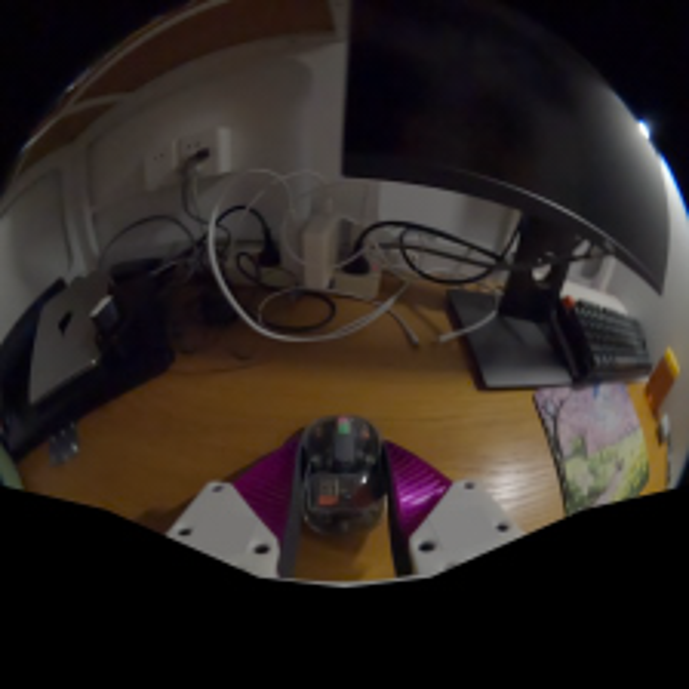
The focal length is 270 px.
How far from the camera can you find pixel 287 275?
356 millimetres

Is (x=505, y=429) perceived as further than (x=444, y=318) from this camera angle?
No

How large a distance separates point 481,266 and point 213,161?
16.86 inches

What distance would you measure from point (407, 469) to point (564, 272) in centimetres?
37.0

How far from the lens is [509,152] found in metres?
0.128

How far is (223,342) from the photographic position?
291 millimetres

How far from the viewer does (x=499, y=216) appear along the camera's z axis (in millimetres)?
395

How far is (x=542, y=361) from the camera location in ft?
0.902

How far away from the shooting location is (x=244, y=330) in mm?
309

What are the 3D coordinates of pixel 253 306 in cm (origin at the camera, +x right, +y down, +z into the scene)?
(-12.3, -5.0, 34.6)

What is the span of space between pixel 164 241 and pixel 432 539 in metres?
0.604

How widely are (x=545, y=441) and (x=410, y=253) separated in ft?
1.142

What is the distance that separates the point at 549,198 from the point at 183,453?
0.373 meters

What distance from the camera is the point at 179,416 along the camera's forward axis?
212 mm

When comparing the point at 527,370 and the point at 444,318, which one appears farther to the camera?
the point at 444,318

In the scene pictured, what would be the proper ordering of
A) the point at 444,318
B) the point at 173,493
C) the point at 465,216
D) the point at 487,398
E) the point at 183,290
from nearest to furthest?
the point at 173,493
the point at 487,398
the point at 444,318
the point at 183,290
the point at 465,216

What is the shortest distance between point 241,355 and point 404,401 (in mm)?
177

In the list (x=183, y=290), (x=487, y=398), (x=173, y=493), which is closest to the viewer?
(x=173, y=493)

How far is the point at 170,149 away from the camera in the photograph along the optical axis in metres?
0.282

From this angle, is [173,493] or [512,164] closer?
[512,164]

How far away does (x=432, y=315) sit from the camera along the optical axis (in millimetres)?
351

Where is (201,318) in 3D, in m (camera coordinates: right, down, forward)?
(-0.193, -0.034, 0.324)

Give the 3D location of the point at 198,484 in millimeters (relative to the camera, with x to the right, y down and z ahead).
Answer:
(-116, 112, 167)
